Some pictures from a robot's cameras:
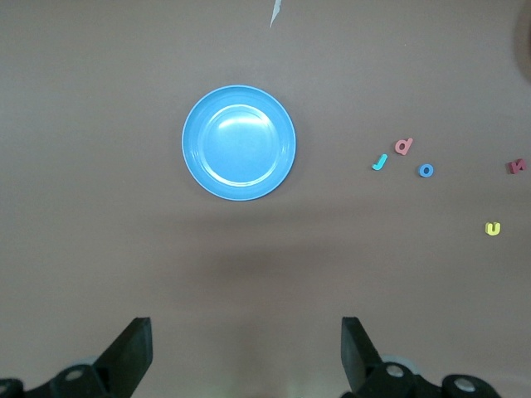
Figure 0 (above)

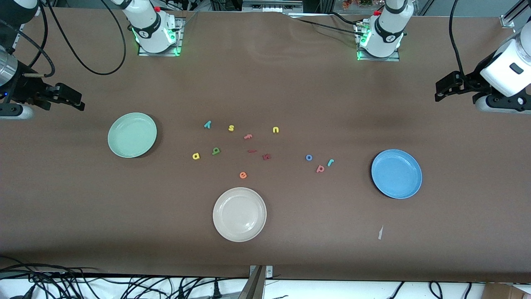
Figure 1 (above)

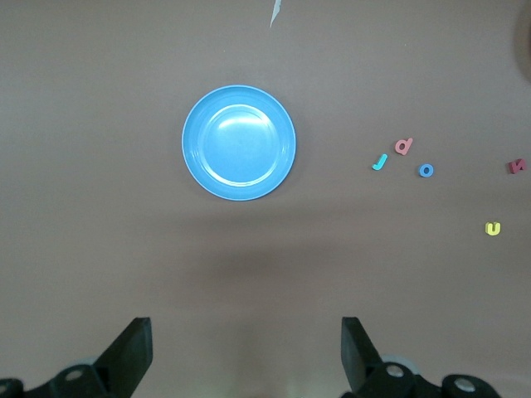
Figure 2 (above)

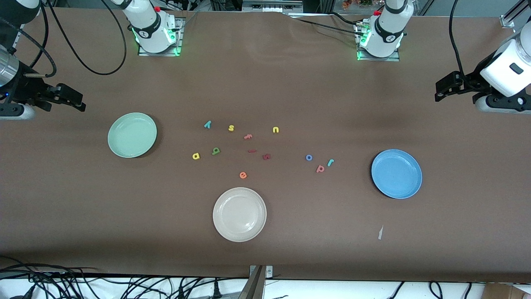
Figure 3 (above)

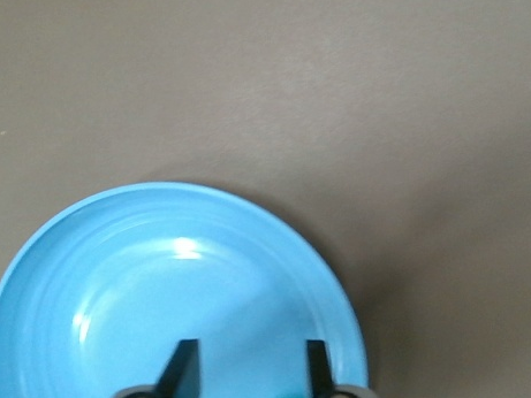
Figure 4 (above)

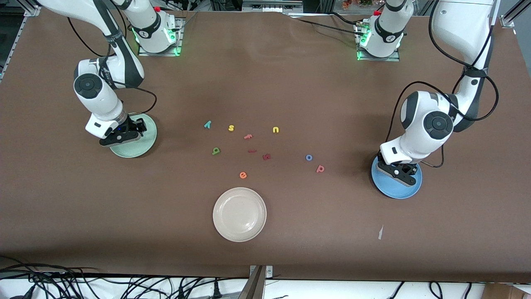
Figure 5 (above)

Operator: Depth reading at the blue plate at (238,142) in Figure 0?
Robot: Roughly 57.5 centimeters.
